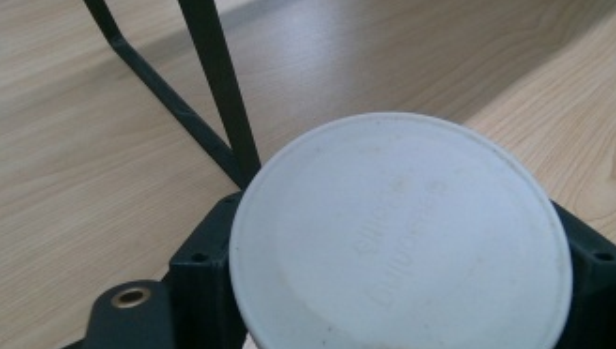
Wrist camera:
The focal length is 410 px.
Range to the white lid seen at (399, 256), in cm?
7.4 cm.
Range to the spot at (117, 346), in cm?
5.8 cm.
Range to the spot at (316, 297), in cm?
7.0 cm.
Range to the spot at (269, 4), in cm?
34.3 cm.
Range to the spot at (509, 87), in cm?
26.6 cm.
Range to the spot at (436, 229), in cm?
7.6 cm.
